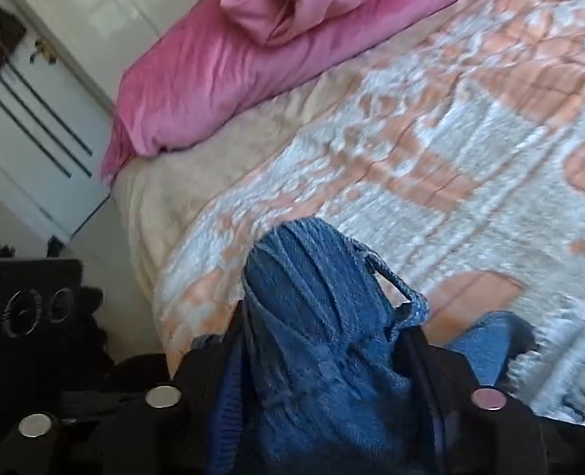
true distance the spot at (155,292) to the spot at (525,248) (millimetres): 367
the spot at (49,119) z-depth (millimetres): 2345
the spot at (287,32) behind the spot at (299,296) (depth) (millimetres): 368
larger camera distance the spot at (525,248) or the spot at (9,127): spot at (9,127)
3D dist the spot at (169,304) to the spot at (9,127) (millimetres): 2576
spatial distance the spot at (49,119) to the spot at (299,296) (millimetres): 2804
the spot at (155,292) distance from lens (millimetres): 452
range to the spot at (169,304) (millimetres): 411
